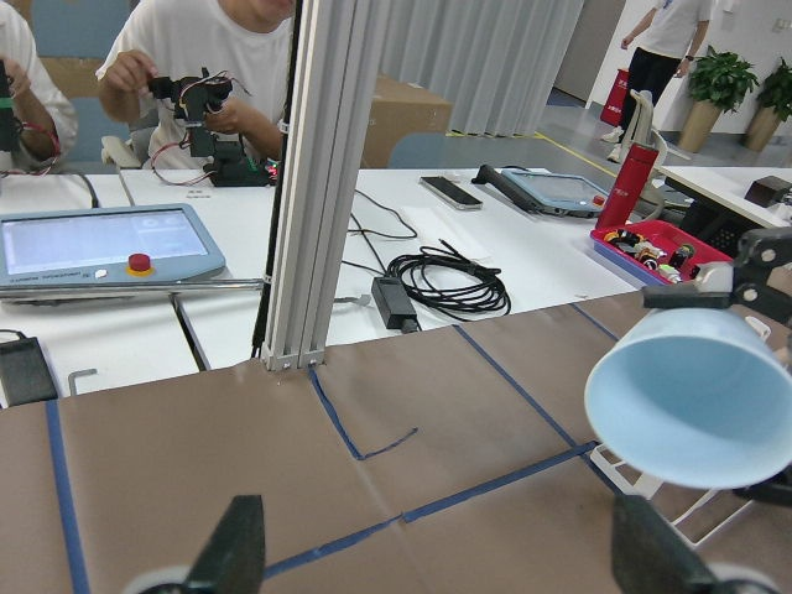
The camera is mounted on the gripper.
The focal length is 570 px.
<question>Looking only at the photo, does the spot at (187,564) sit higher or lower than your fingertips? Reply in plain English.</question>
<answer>In the photo, the spot at (187,564) appears lower than the fingertips.</answer>
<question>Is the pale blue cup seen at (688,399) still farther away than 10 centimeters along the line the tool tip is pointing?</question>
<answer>Yes</answer>
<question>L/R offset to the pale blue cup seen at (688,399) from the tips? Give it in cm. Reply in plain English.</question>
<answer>The lateral shift required before the jaws line up with the pale blue cup seen at (688,399) is 15.5 centimeters right.</answer>
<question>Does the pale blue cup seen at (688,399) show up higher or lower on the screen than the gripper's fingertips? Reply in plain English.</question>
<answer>The pale blue cup seen at (688,399) is higher in the image.</answer>
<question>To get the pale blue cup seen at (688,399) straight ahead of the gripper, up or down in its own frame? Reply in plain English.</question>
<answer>To aim directly at the pale blue cup seen at (688,399), the end effector must shift, in its own frame, down.</answer>
